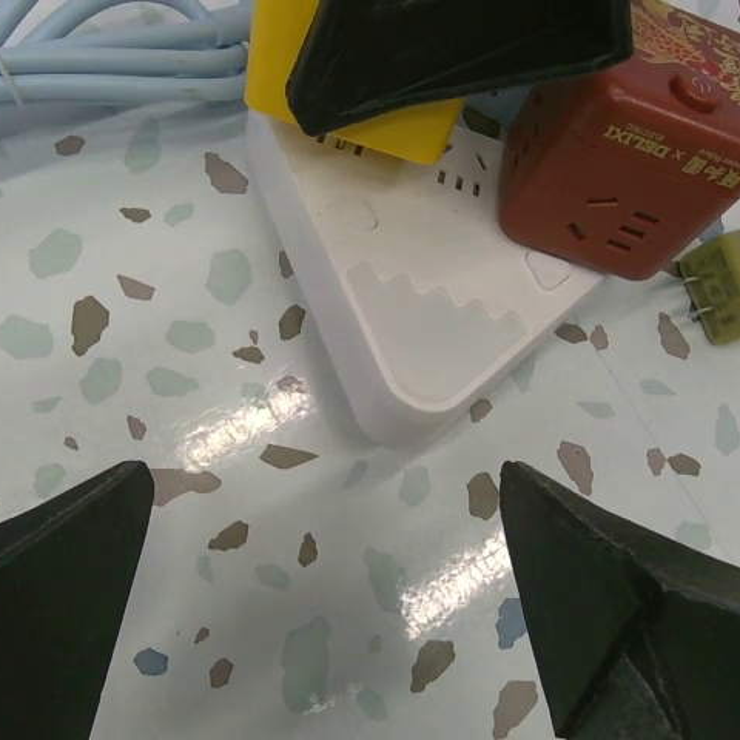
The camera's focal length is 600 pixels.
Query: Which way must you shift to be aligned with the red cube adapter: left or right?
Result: right
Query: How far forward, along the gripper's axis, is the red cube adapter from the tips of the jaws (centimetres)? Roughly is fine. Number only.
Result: 7
